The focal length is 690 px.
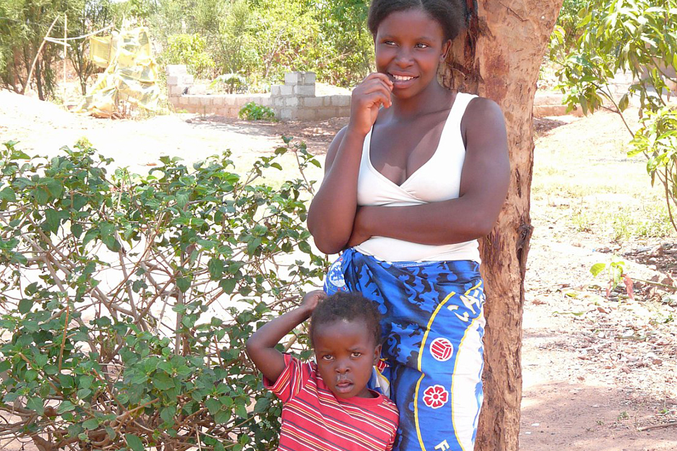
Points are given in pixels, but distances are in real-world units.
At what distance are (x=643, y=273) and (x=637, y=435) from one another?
107 inches

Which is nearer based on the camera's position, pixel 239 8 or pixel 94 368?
pixel 94 368

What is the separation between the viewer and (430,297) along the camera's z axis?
5.47 feet

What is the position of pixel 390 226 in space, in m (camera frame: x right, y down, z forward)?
(0.13, 0.00, 1.70)

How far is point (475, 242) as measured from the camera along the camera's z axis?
1.81 m

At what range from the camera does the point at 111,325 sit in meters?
2.23

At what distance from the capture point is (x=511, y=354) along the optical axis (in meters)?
2.29

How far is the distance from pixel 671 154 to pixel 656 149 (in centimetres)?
22

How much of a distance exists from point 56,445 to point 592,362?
9.80 ft

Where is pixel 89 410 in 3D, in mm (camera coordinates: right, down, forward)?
(-742, 553, 2062)

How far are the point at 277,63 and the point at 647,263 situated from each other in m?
15.2

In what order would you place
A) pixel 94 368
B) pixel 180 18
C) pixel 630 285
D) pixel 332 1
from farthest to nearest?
pixel 180 18, pixel 332 1, pixel 630 285, pixel 94 368

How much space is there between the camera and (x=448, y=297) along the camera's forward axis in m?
1.67

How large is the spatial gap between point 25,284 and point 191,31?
2477cm

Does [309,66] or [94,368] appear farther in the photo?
[309,66]

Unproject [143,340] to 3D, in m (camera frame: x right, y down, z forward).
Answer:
(-0.60, 0.35, 2.12)

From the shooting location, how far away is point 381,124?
1.89m

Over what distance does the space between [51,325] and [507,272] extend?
142 cm

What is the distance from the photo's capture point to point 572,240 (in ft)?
22.3

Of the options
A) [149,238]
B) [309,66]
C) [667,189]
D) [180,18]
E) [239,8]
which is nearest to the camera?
[149,238]

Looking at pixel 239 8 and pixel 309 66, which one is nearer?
pixel 309 66

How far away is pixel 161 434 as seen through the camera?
2.25 m

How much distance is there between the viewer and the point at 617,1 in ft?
14.3
